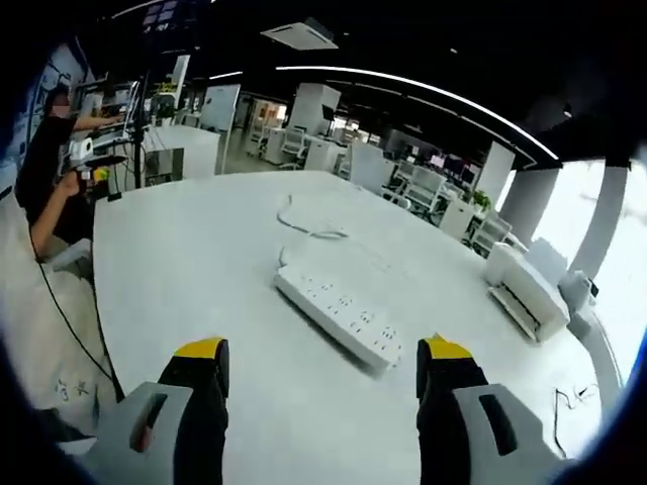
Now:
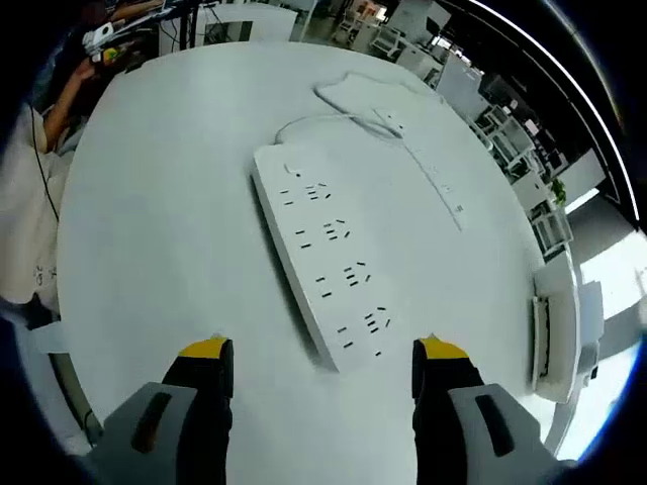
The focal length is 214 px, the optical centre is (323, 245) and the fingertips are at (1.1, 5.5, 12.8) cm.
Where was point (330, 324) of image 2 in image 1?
[369, 342]
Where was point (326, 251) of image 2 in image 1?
[346, 311]
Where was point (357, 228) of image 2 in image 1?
[355, 297]
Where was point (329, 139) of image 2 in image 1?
[309, 254]
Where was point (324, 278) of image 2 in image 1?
[353, 323]
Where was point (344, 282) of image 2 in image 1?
[363, 322]
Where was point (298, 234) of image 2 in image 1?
[329, 308]
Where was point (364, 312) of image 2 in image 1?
[381, 332]
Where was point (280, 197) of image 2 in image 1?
[309, 293]
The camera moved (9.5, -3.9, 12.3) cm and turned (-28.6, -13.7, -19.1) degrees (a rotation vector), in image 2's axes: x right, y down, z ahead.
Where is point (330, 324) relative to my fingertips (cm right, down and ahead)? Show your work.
Same point in image 1: (369, 342)
Lens distortion: too large to triangulate
Estimated depth ≈ 14.8 cm
Right of the camera ≈ 0.5 cm
Down from the camera ≈ 5.8 cm
From the fingertips = (right, down, depth) - fingertips = (0.5, 5.8, 14.8) - (1.1, 5.5, 12.8) = (-0.6, 0.3, 2.0) cm
Between the fingers? no
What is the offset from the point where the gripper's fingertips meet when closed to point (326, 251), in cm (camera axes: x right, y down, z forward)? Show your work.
Same point in image 1: (346, 311)
Lens distortion: small
Without the rotation = (346, 311) rotated by (28.6, 13.7, 19.1) degrees = (393, 216)
Parallax in x = 393 - 326 = 67 px
Pixels from centre = 393 - 323 = 70 px
Depth = (focal length × move right - pixels from centre × move ahead) / parallax = (214 × 9.5 - 70 × 12.3) / 67 = (2033 - 861) / 67 = 1172 / 67 = 17.5 cm
Right of the camera = (x - centre x) × depth / focal length = (326 - 323) × 17.5 / 214 = 0.2 cm
Down from the camera = (y - centre y) × depth / focal length = (251 - 245) × 17.5 / 214 = 0.5 cm
From the fingertips = (right, down, depth) - fingertips = (0.2, 0.5, 17.5) - (1.1, 5.5, 12.8) = (-0.9, -5.0, 4.7) cm
Between the fingers? no
